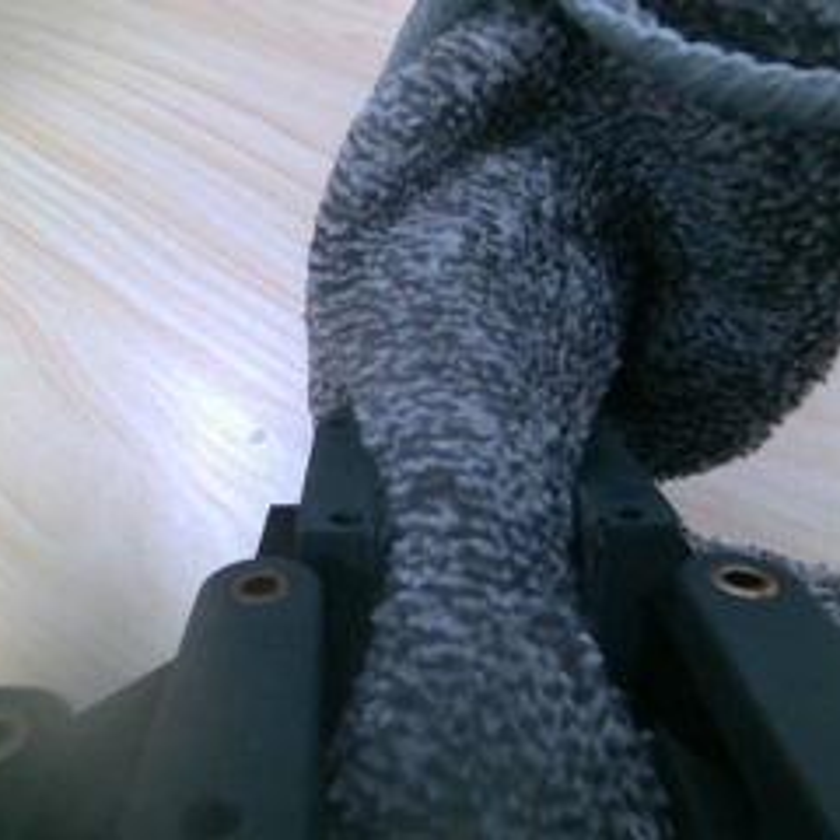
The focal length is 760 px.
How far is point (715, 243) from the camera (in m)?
0.09
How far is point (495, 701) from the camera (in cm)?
6.2
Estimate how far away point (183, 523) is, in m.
0.18
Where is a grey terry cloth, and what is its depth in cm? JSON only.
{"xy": [638, 173], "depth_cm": 8.6}
